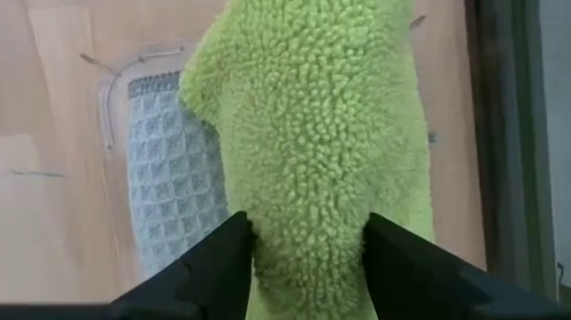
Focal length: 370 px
Q: Of the two, the point at column 190, row 266 and the point at column 80, row 39, which is closest to the camera?
A: The point at column 190, row 266.
Q: Of the two, the point at column 74, row 301 and the point at column 383, row 304, which is closest to the camera?
A: The point at column 383, row 304.
Q: Of the two, the point at column 249, row 252 and the point at column 525, row 127, which is closest to the camera?
A: The point at column 249, row 252.
Q: Depth estimate for the point at column 504, row 80, please.
A: 179 mm.
